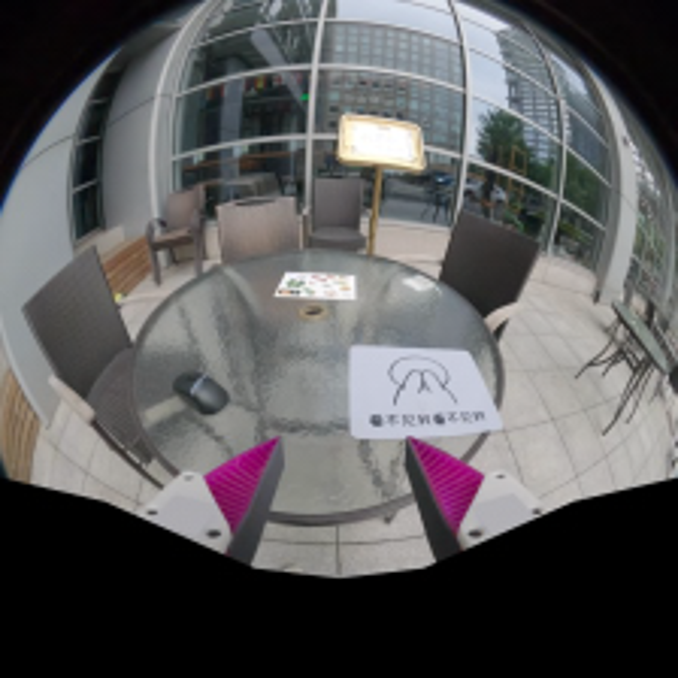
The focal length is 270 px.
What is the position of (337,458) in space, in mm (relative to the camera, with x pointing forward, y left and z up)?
(335, 3, -164)

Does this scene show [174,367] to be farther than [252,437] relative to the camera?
Yes

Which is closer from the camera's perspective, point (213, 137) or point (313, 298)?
point (313, 298)

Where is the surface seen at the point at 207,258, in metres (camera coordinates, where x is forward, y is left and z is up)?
(3.028, 1.717, 1.031)

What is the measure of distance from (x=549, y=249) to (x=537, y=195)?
834 millimetres

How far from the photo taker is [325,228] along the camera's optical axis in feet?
8.250

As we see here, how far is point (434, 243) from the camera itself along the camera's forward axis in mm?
2980

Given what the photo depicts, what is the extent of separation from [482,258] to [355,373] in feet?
3.583

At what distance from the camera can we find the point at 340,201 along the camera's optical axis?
245.7 centimetres

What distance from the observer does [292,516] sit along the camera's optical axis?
10.49 inches

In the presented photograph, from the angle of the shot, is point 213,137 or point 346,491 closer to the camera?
point 346,491

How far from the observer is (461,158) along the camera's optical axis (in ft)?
7.495

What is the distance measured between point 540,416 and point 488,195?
2.774 metres

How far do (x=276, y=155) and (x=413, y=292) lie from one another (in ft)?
9.165

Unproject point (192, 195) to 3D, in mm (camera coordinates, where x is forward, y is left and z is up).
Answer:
(2402, 1727, 1674)

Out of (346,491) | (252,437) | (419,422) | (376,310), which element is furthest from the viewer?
(376,310)

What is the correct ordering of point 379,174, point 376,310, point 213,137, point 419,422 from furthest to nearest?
point 213,137, point 379,174, point 376,310, point 419,422

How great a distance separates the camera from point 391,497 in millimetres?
288

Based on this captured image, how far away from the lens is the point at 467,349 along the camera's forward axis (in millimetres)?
528

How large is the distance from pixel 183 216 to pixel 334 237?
1897mm

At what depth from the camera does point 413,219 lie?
9.867ft

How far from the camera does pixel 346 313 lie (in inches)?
24.43

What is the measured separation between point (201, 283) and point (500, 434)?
1560mm
